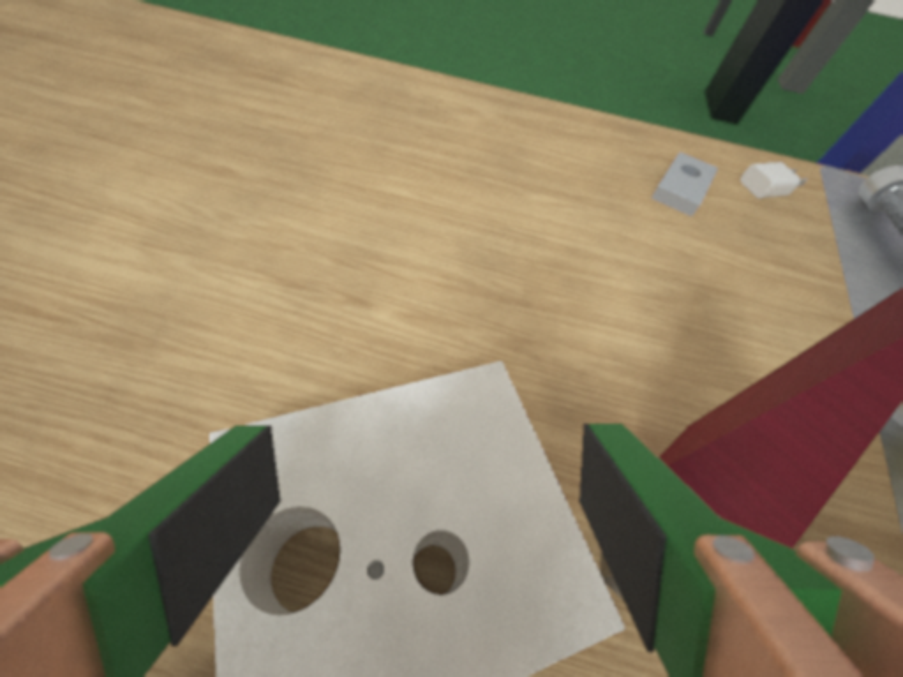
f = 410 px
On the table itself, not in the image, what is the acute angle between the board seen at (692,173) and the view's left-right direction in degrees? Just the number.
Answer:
56
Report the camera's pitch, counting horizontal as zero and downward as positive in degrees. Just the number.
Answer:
55
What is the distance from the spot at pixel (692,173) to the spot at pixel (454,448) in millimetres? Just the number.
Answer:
323
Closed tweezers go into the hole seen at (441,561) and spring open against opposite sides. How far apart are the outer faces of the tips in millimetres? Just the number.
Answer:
19
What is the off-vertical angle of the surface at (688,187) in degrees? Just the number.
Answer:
89
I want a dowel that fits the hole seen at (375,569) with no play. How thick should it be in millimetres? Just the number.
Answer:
6
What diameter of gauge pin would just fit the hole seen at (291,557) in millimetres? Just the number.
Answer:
30
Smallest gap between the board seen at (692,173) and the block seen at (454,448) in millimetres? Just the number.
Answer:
228
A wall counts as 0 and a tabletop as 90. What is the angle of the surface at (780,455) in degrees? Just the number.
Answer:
0
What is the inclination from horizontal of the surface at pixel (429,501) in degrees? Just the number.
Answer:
0
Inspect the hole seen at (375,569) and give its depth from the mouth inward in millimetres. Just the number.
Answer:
8
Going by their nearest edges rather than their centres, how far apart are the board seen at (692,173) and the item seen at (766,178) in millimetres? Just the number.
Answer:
28
